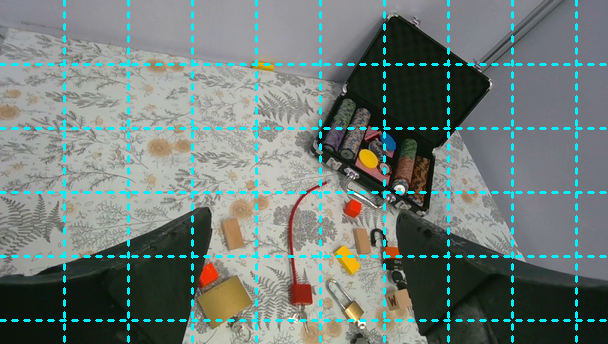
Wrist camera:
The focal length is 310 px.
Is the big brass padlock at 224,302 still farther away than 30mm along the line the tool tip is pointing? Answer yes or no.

Yes

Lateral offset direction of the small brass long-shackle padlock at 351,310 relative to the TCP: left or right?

Right

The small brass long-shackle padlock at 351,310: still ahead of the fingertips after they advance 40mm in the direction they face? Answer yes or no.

Yes

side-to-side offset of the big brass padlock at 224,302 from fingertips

117mm to the left

